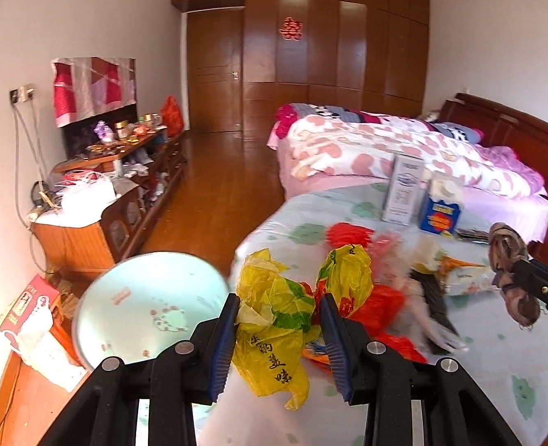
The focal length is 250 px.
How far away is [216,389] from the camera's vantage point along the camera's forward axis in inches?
2.61

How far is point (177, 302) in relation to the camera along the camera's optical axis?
40.7 centimetres

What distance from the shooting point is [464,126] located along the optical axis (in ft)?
6.92

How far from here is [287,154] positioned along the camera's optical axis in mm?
1533

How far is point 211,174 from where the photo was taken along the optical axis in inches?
89.57

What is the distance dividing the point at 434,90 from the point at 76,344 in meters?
4.25

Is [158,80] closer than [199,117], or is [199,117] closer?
[158,80]

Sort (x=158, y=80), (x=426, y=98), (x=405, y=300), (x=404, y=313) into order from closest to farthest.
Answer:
(x=405, y=300) → (x=404, y=313) → (x=158, y=80) → (x=426, y=98)

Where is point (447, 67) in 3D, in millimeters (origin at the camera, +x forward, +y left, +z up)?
(2404, -2380, 2226)

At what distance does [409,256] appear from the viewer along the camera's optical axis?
0.28 metres

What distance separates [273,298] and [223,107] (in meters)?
4.04

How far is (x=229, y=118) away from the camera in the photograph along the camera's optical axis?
12.134 feet

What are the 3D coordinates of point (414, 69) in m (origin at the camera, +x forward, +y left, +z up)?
(2.861, -2.080, 2.352)

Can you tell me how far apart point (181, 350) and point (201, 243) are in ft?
4.45

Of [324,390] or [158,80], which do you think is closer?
[324,390]

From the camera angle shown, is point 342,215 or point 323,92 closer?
point 342,215

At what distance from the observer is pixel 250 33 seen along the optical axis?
2610 millimetres

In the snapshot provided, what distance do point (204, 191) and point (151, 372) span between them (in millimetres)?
1978

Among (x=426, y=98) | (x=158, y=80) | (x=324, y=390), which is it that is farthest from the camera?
(x=426, y=98)

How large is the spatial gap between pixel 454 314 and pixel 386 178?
837mm

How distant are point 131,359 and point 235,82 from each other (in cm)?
390.1

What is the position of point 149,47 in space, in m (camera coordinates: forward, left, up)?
(2.046, 1.370, 1.953)

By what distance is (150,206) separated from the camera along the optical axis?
1.49 metres
